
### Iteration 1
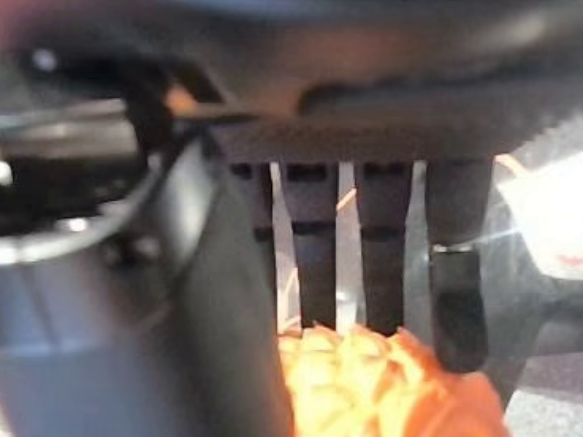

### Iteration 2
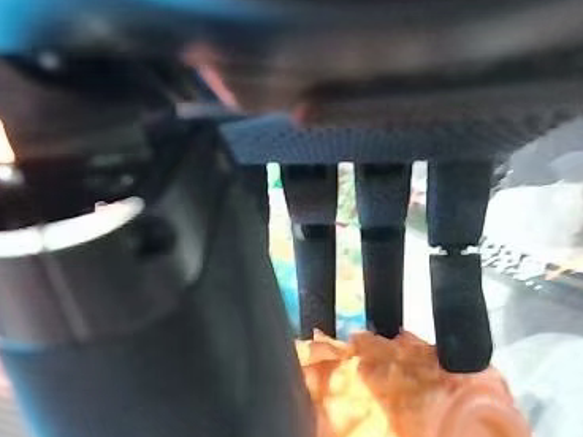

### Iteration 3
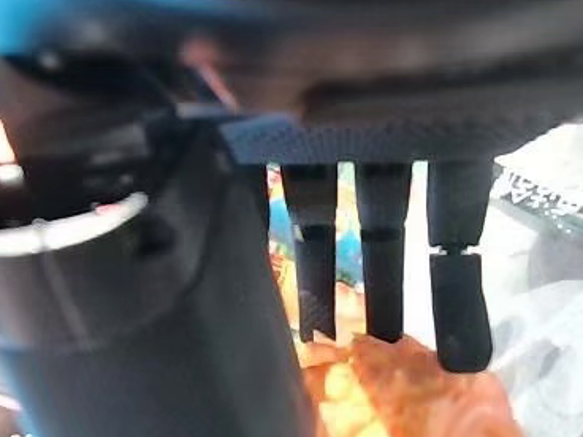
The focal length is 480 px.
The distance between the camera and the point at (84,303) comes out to 0.05m.
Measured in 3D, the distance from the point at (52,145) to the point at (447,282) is 0.11m.
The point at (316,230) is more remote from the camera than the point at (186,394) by 0.11m.
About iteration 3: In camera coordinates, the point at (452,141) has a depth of 0.07m.
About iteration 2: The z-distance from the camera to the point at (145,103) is 0.05m.
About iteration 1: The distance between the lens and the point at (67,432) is 0.05m.
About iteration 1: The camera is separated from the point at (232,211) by 0.05m.
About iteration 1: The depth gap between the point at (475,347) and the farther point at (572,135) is 0.06m.
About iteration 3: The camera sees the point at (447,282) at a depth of 0.14m.
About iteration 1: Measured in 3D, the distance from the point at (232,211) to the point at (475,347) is 0.09m.
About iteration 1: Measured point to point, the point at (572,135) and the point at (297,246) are 0.12m apart.
